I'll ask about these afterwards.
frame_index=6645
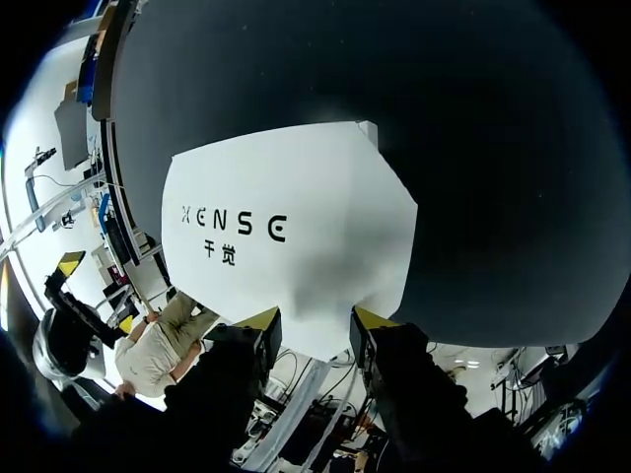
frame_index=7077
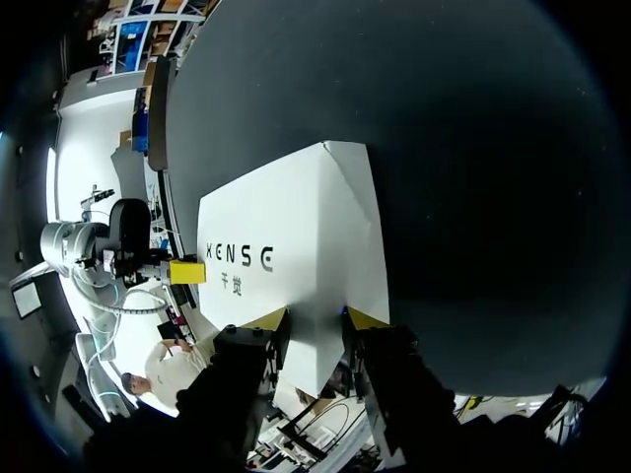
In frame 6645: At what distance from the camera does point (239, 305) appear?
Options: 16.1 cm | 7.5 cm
16.1 cm
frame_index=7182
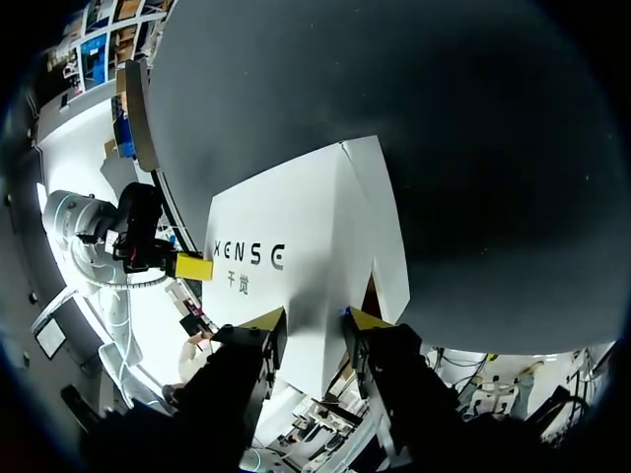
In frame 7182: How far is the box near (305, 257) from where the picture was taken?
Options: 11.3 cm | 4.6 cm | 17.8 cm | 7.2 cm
11.3 cm
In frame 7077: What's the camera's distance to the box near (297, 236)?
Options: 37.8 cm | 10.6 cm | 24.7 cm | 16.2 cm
10.6 cm
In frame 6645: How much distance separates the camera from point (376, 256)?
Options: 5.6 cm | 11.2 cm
11.2 cm
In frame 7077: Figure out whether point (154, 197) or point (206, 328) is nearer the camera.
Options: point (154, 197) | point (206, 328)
point (154, 197)
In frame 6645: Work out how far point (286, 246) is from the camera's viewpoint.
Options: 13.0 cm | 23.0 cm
13.0 cm
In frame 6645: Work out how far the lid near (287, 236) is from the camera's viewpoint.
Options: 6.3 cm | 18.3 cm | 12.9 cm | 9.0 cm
12.9 cm
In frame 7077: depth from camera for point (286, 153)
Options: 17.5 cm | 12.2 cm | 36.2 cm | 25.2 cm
17.5 cm
